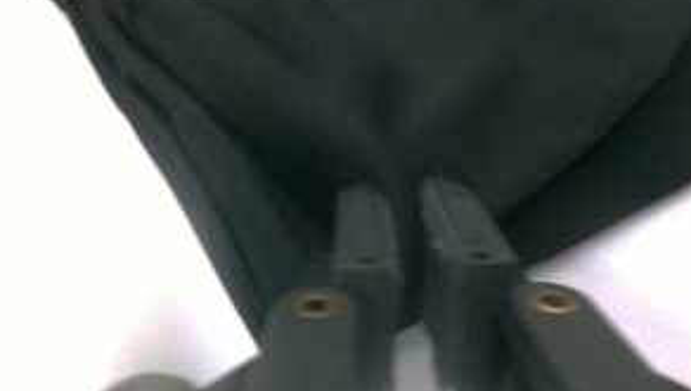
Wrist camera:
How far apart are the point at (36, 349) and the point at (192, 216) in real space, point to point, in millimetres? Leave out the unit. 57
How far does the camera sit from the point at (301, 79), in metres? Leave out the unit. 0.145
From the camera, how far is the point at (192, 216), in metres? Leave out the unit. 0.127
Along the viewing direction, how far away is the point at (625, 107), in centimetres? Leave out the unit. 12.3
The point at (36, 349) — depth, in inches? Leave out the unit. 5.4
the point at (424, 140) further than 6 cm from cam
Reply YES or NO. YES
